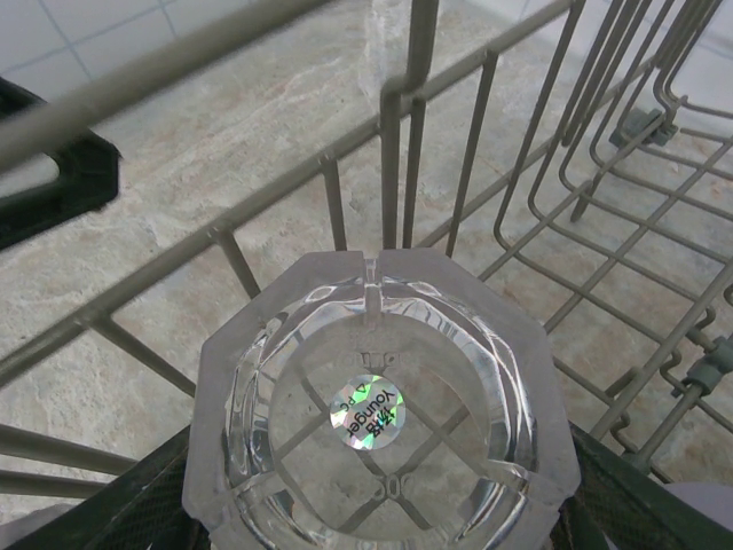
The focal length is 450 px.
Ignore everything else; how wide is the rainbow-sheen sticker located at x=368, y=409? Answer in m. around 0.015 metres
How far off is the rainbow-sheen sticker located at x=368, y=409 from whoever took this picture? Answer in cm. around 9.1 centimetres
